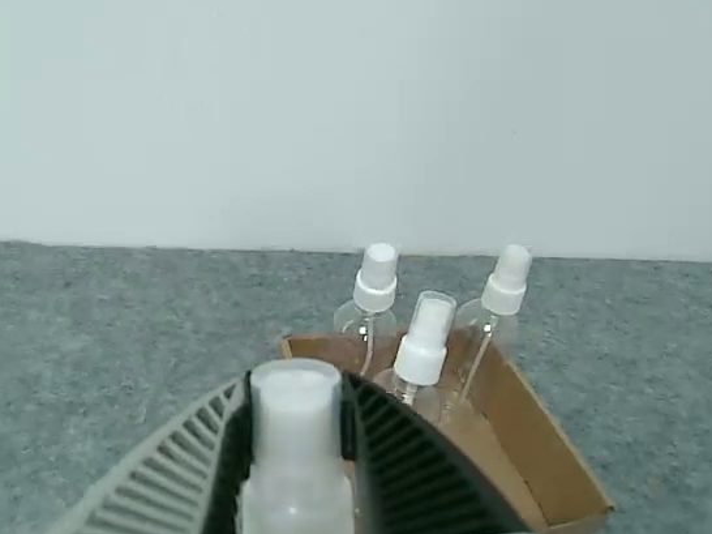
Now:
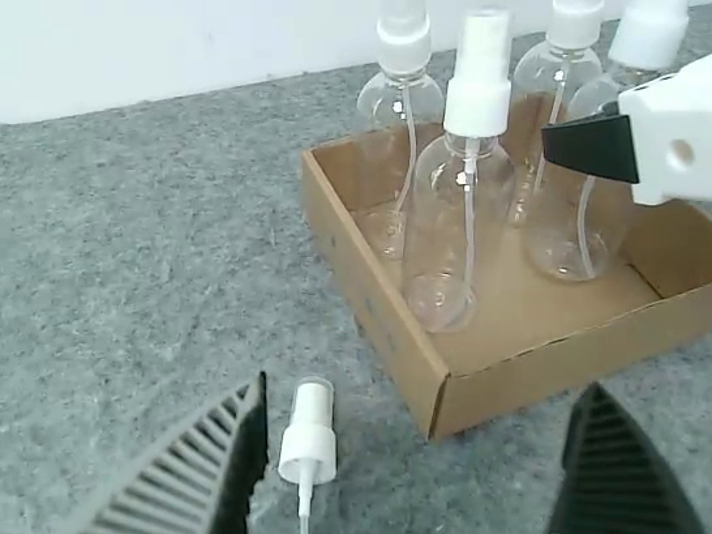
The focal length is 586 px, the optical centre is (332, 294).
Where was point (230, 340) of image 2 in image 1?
hidden
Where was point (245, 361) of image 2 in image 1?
hidden
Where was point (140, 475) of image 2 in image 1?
on the gripper
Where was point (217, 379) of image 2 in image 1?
hidden
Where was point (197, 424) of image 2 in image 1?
on the gripper
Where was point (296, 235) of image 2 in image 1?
hidden
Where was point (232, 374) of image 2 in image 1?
hidden
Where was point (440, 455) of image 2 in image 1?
out of view
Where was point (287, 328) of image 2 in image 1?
hidden
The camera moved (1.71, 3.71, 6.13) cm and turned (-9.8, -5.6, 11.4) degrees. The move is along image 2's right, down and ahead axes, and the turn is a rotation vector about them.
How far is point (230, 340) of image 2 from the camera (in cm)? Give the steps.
Match in image 1: hidden, so can't triangulate
Depth by eye: about 26.2 cm
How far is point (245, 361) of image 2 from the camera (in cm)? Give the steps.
Match in image 1: hidden, so can't triangulate
Depth by eye: about 25.5 cm
